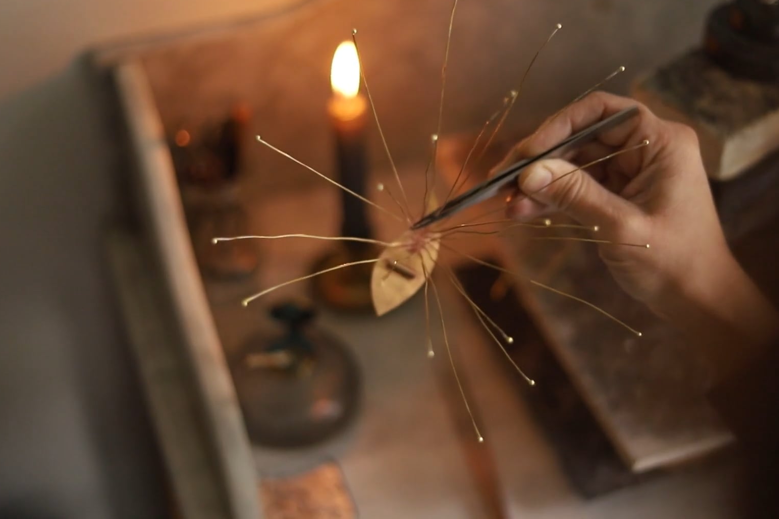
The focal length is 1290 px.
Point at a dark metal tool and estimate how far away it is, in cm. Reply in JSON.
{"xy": [519, 167], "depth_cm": 65.0}
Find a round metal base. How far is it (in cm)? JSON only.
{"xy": [297, 393], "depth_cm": 97.2}
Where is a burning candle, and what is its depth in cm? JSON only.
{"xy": [349, 137], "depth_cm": 99.1}
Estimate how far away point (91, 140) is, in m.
1.075
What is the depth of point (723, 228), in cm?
68.6
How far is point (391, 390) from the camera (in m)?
0.994
